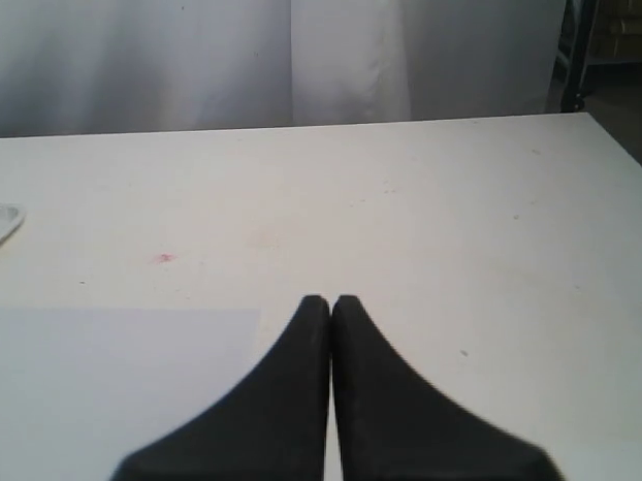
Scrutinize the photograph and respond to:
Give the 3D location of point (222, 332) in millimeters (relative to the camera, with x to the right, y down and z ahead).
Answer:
(-72, 67, 375)

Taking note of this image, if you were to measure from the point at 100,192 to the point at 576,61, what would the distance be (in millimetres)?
652

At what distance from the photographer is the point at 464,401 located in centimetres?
31.9

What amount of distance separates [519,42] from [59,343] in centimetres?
65.8

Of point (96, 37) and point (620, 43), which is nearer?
point (96, 37)

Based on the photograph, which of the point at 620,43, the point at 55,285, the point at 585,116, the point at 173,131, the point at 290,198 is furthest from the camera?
the point at 620,43

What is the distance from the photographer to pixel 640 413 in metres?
0.307

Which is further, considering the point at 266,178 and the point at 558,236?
the point at 266,178

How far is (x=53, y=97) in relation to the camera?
714mm

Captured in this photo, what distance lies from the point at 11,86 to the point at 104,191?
293mm

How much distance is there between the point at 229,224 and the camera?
49.0cm

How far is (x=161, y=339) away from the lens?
37.3 centimetres

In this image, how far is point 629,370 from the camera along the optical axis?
333 millimetres

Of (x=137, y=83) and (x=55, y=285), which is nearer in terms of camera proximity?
(x=55, y=285)

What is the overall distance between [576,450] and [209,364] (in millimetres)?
229

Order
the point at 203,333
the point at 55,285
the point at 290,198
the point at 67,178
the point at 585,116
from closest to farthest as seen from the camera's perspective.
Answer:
the point at 203,333, the point at 55,285, the point at 290,198, the point at 67,178, the point at 585,116

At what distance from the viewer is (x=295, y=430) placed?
6.4 centimetres

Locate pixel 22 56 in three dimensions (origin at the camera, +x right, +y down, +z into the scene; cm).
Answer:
(-40.2, -24.8, 68.2)

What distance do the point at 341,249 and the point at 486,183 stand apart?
187mm

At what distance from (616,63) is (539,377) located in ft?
9.534

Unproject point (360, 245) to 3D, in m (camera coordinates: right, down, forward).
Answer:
(0.035, 0.004, 0.453)

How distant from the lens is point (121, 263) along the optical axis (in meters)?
0.448

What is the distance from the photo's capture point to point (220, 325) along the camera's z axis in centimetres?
38.1
